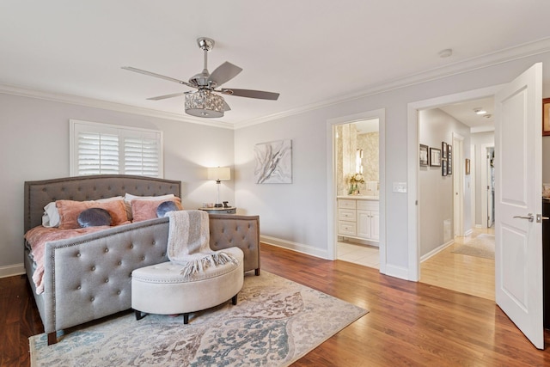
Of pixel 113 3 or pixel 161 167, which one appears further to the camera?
pixel 161 167

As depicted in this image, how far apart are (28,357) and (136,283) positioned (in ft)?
2.58

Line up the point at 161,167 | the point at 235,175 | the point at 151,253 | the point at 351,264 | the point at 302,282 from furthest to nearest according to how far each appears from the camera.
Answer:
the point at 235,175 > the point at 161,167 > the point at 351,264 > the point at 302,282 > the point at 151,253

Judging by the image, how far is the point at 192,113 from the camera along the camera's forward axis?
2496 mm

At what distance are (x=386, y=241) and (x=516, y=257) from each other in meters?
1.45

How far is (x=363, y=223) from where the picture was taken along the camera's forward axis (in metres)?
5.11

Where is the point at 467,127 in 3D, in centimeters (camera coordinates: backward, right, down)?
(-605, 419, -122)

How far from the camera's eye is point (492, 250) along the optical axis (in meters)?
4.67

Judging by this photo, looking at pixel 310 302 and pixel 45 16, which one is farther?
pixel 310 302

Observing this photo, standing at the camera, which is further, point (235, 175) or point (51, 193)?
point (235, 175)

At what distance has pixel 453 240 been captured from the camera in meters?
5.26

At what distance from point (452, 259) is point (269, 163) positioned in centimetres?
335

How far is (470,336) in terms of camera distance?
2.18 meters

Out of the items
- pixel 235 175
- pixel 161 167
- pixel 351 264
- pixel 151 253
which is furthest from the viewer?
pixel 235 175

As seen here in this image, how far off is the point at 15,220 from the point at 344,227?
16.8ft

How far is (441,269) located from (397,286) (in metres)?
1.05

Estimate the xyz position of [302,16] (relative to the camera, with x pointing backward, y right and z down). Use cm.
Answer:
(-212, 21, -127)

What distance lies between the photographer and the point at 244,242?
3.41 m

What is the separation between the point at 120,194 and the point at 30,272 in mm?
1504

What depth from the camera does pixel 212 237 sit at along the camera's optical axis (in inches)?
124

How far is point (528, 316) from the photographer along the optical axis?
211 cm

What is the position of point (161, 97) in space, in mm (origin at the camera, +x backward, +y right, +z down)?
(-2680, -1100, -830)

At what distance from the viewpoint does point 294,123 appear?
4.82 metres
